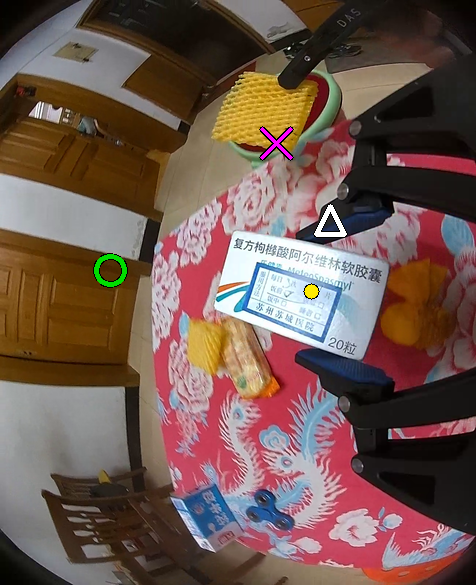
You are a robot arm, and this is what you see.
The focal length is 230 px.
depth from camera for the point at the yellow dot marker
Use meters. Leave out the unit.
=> 0.106
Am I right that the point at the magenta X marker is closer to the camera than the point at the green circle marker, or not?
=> Yep.
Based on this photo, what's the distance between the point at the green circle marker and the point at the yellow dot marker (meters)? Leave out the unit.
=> 1.816
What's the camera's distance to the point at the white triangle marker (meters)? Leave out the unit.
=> 0.087
